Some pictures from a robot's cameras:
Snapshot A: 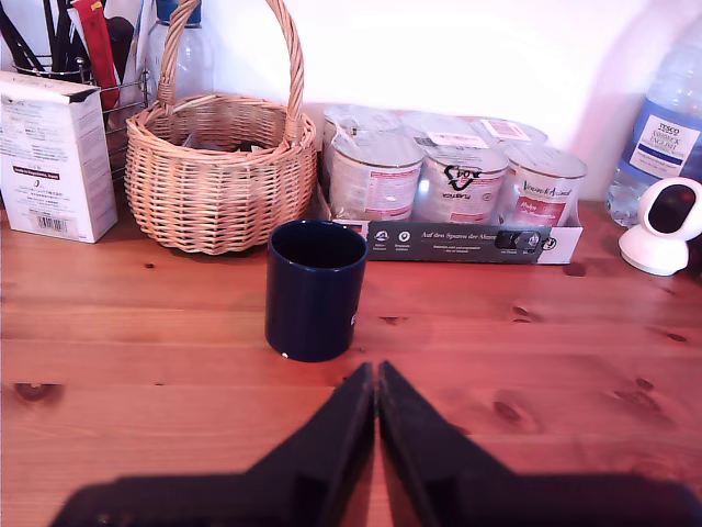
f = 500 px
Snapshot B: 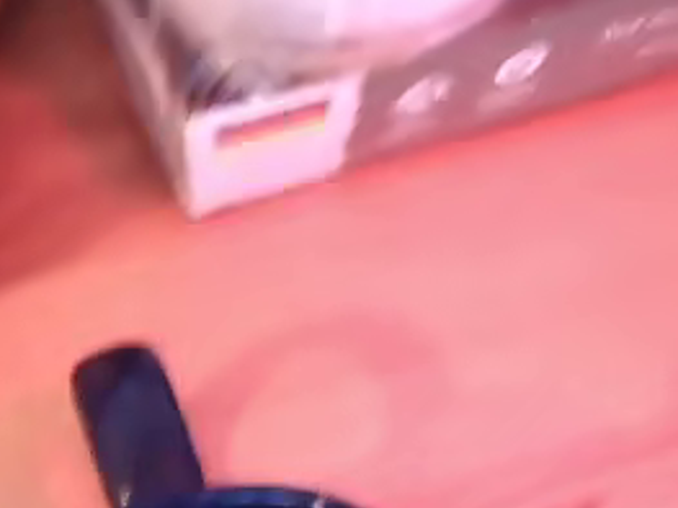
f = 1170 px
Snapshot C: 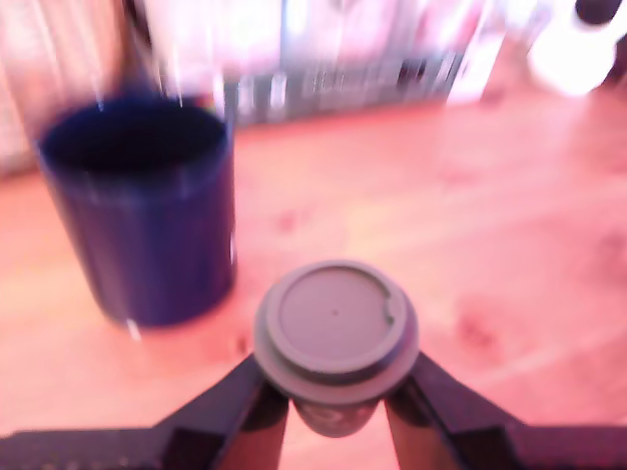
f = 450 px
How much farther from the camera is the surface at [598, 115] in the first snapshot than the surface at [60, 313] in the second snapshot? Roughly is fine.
44 cm
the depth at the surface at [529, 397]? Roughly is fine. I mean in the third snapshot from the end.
about 42 cm
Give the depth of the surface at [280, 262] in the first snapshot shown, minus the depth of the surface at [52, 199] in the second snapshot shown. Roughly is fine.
9 cm
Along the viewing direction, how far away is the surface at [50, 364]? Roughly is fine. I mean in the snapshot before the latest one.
about 28 cm
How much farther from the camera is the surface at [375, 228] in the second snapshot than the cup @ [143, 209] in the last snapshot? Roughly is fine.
13 cm
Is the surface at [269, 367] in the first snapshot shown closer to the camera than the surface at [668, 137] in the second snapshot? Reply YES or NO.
NO
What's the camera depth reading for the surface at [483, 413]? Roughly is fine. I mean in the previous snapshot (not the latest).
about 29 cm
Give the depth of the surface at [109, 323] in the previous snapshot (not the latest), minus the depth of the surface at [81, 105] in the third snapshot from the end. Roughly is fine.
-17 cm
